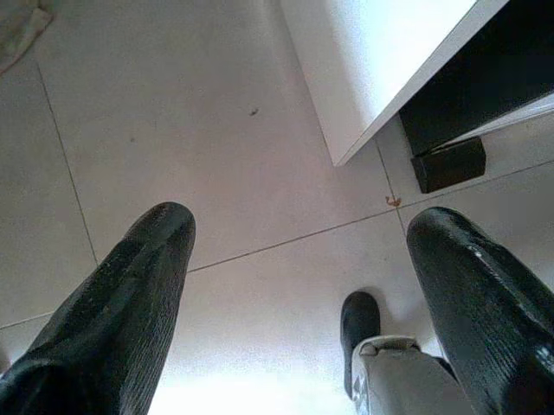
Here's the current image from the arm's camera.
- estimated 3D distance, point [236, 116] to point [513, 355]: 63.9 cm.
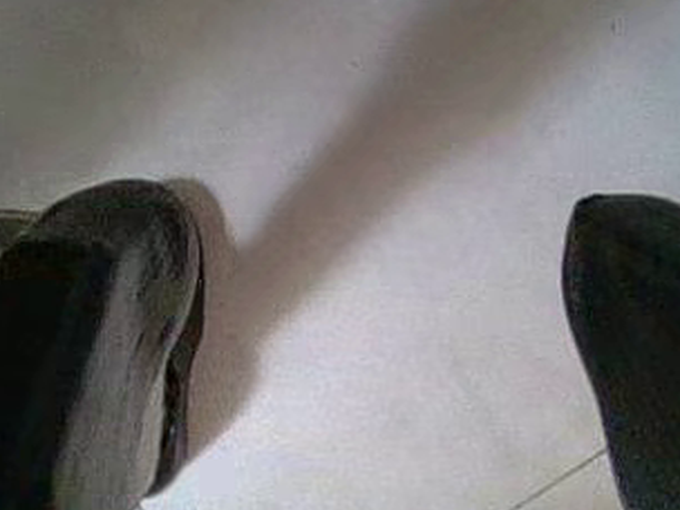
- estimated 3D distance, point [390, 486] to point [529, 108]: 29.0 cm.
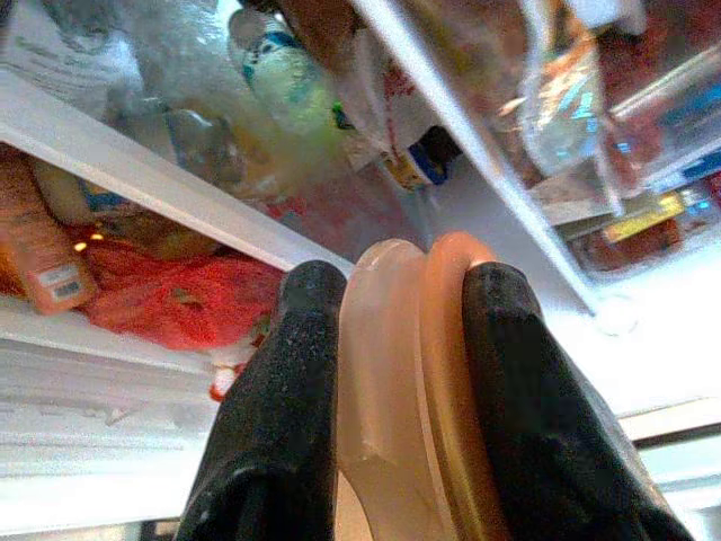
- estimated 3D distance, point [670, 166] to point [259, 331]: 38.8 cm.
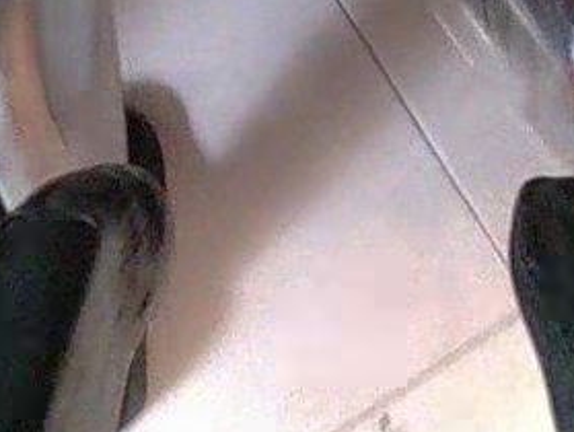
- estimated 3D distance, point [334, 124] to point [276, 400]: 19.3 cm.
